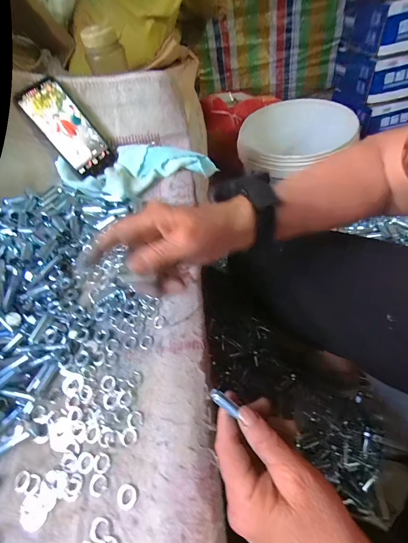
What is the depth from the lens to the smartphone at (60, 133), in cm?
43.0
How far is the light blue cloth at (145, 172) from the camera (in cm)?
43.2
